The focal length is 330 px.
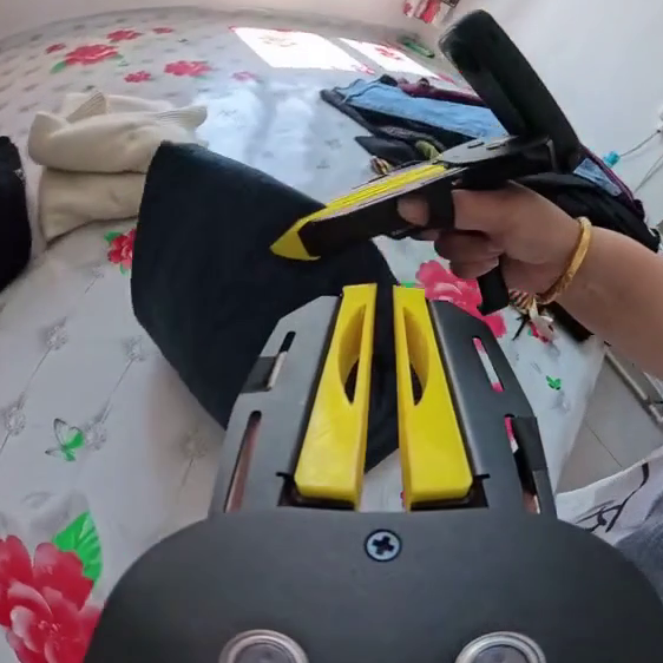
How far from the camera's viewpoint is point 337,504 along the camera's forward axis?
67 millimetres

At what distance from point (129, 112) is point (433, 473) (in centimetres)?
53.3

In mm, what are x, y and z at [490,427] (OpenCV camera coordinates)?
(36, 24, 71)

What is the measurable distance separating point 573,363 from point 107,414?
72.6 centimetres

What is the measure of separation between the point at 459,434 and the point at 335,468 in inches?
1.14

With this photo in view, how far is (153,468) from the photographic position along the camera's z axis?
1.005 ft

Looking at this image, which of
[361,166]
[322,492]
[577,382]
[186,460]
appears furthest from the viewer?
[361,166]

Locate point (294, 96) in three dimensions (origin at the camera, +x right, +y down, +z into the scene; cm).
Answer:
(-11.8, -59.0, 71.3)

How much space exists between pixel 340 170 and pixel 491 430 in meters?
0.636

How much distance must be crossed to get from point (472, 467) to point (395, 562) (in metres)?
0.028

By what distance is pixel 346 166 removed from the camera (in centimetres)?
61.9

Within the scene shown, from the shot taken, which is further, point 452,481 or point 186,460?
point 186,460

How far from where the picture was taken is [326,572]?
0.049 metres

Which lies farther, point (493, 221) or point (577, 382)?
point (577, 382)

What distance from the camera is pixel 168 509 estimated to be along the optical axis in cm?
29.2

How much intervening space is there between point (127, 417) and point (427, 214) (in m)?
0.350

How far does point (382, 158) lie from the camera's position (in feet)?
2.134

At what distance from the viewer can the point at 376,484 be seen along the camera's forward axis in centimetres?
35.6

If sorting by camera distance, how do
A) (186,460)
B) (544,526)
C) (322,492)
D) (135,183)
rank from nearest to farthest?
(544,526)
(322,492)
(186,460)
(135,183)

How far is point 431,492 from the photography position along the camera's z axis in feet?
0.207

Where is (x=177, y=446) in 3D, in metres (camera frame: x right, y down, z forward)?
(-0.162, 0.121, 0.324)

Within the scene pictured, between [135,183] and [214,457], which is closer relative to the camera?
[214,457]

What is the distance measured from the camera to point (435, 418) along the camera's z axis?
76 millimetres
